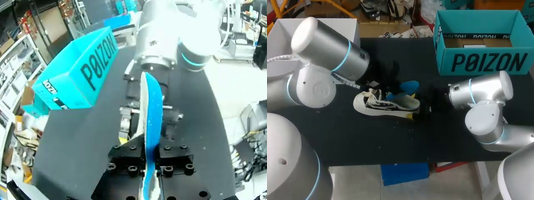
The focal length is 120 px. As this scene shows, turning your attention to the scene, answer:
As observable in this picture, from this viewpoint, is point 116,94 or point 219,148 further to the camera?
point 116,94

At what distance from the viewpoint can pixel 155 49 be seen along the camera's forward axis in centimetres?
21.4

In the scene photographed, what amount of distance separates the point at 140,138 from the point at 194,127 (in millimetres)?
210

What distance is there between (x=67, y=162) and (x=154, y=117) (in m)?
0.354

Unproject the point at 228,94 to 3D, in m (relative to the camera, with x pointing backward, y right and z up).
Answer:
(-1.040, 1.077, 0.057)

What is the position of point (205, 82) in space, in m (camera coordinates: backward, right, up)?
(-0.330, 0.230, 0.054)

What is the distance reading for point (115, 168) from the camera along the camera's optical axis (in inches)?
2.94

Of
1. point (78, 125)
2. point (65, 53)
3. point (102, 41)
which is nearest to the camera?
point (78, 125)

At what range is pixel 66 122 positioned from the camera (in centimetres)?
39.8

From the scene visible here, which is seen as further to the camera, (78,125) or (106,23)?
(106,23)

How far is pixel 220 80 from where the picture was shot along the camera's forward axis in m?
1.188

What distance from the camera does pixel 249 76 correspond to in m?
1.046

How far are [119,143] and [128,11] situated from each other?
1.862 m

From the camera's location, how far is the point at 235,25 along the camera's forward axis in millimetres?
1062

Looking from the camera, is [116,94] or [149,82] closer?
[149,82]

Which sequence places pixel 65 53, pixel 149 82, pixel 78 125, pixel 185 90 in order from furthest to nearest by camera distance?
pixel 65 53, pixel 78 125, pixel 185 90, pixel 149 82

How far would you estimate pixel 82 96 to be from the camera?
0.360m

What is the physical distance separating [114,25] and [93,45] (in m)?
1.061

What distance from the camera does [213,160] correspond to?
19.3cm

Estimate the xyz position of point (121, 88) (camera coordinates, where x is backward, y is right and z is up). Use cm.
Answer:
(-41.9, -4.1, 3.8)

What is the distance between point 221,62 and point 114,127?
1838 millimetres

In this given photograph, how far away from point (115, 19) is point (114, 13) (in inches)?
18.70

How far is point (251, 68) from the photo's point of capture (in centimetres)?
110.3
